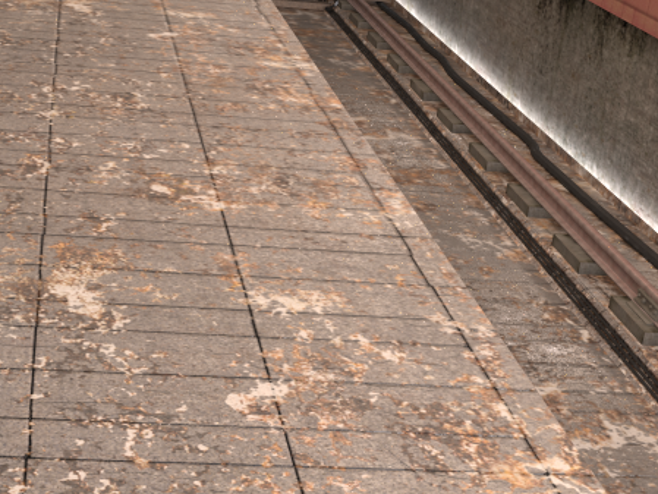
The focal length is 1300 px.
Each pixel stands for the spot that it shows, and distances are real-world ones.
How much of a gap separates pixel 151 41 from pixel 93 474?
17.3ft

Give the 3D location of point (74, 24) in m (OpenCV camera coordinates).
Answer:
(-1.72, -1.50, 8.63)

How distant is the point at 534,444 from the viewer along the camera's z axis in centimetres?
408

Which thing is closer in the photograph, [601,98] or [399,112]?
[601,98]

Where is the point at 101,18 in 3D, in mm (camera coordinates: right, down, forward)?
(-1581, -1591, 8902)

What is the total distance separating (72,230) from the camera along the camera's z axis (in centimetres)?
519

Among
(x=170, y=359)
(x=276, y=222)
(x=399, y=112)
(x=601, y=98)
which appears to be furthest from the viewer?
(x=399, y=112)

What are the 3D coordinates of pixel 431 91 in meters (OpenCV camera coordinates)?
(0.95, -1.44, 12.05)

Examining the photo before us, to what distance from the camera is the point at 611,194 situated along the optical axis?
984 centimetres

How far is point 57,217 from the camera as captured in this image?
5.30 metres

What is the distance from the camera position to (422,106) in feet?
38.9

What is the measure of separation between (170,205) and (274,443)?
6.47 ft

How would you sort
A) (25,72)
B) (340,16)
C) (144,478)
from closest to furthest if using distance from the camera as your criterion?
(144,478), (25,72), (340,16)

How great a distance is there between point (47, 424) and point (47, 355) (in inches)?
17.2

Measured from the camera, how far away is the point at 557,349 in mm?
7555

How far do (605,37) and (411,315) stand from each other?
597 cm

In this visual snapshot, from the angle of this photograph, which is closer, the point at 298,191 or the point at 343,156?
the point at 298,191

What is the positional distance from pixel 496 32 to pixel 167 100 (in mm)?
6246

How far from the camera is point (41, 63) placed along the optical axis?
756cm

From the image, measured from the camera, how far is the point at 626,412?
6.94 metres

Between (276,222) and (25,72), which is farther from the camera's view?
(25,72)

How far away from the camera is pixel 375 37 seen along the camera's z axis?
45.9 feet

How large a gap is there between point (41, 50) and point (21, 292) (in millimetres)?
3602
